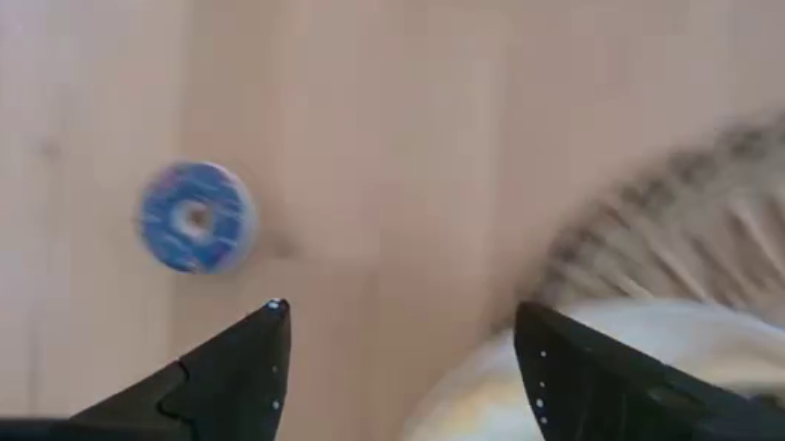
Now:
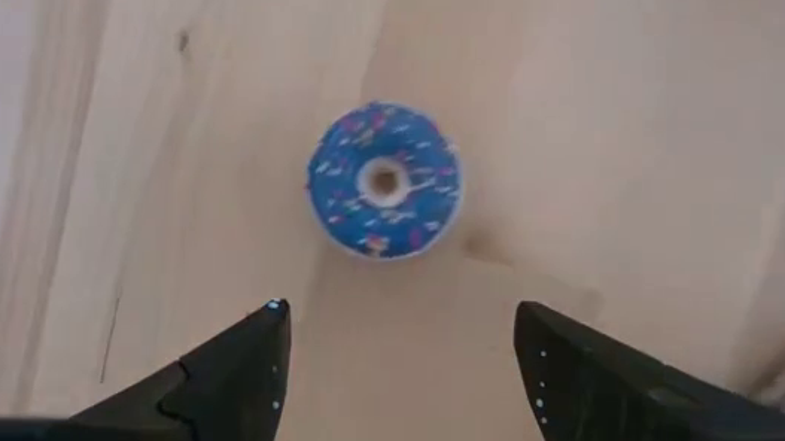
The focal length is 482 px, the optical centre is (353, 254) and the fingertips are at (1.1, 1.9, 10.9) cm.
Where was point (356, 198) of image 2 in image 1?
[173, 233]
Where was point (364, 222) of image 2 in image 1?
[183, 250]
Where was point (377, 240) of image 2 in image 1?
[195, 260]
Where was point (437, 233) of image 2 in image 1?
[237, 247]
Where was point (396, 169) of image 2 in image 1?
[202, 207]
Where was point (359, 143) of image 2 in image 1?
[168, 195]
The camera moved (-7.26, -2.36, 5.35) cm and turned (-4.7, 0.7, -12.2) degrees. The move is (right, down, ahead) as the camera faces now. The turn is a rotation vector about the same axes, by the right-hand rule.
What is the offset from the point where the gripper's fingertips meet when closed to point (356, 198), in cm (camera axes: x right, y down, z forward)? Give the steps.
In image 1: (173, 233)
Lens distortion: small
Corrected for the turn = (173, 233) rotated by (4.7, -0.7, 12.2) degrees = (177, 154)
Disparity in x = 177 − 356 = -179 px
Pixels from centre = 177 − 353 = -176 px
Depth = (focal length × move right − pixels from centre × move ahead) / disparity = (482 × (-7.26) − (-176) × 5.35) / (-179) = (-3499.32 − (-941.6)) / (-179) = -2557.72 / (-179) = 14.3 cm
Right of the camera = (x − centre x) × depth / focal length = (356 − 353) × 14.3 / 482 = 0.1 cm
Down from the camera = (y − centre y) × depth / focal length = (198 − 254) × 14.3 / 482 = -1.7 cm
From the fingertips = (right, down, depth) − fingertips = (0.1, -1.7, 14.3) − (1.1, 1.9, 10.9) = (-1.0, -3.6, 3.4) cm
If I closed now, would that point be between the fingertips? no
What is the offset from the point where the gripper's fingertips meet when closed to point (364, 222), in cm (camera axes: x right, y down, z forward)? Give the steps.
In image 1: (183, 250)
Lens distortion: small
Corrected for the turn = (183, 250) rotated by (4.7, -0.7, 12.2) degrees = (184, 174)
Disparity in x = 184 − 364 = -180 px
Pixels from centre = 184 − 353 = -169 px
Depth = (focal length × move right − pixels from centre × move ahead) / disparity = (482 × (-7.26) − (-169) × 5.35) / (-180) = (-3499.32 − (-904.15)) / (-180) = -2595.17 / (-180) = 14.4 cm
Right of the camera = (x − centre x) × depth / focal length = (364 − 353) × 14.4 / 482 = 0.3 cm
Down from the camera = (y − centre y) × depth / focal length = (222 − 254) × 14.4 / 482 = -1.0 cm
From the fingertips = (right, down, depth) − fingertips = (0.3, -1.0, 14.4) − (1.1, 1.9, 10.9) = (-0.8, -2.9, 3.5) cm
If I closed now, would that point be between the fingertips? no
